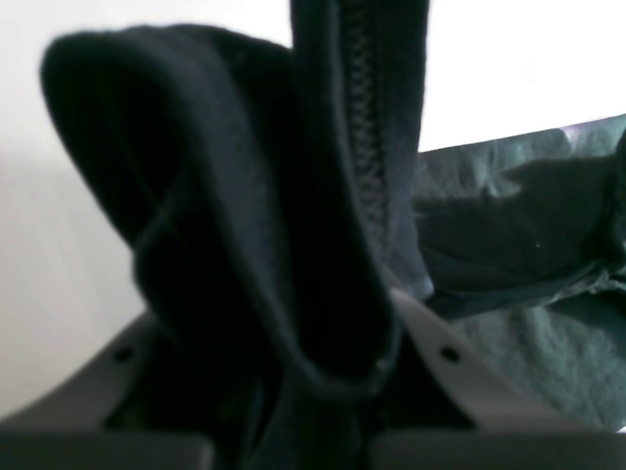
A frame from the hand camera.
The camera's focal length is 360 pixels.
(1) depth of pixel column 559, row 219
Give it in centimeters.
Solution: Looks like 29.5 cm.
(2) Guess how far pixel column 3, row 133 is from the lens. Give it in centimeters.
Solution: I'd estimate 19.3 cm.
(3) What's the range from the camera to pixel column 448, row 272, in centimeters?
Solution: It's about 25.7 cm away.
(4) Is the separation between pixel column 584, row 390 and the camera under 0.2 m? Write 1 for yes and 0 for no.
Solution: 0
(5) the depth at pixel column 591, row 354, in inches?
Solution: It's 11.1 in away.
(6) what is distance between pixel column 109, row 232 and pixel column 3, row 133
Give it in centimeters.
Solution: Close to 8.3 cm.
